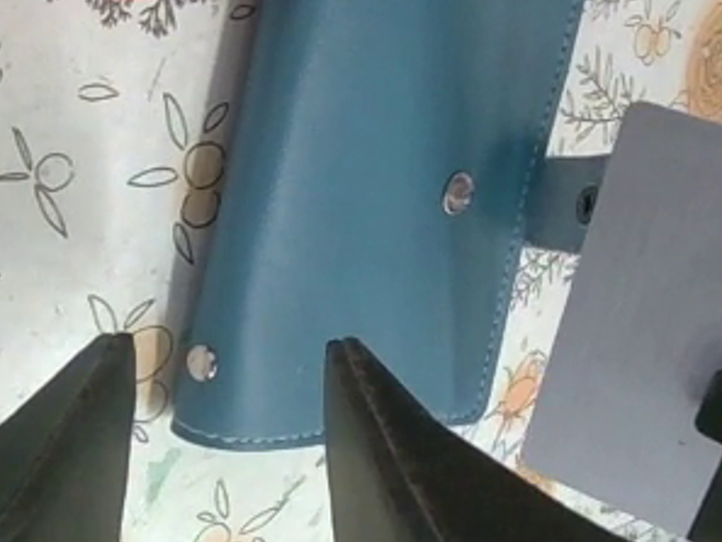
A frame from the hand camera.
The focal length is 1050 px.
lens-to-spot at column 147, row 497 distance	20.4 centimeters
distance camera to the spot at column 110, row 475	12.2 centimeters
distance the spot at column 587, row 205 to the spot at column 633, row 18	8.1 centimeters
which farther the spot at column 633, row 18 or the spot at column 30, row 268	The spot at column 633, row 18
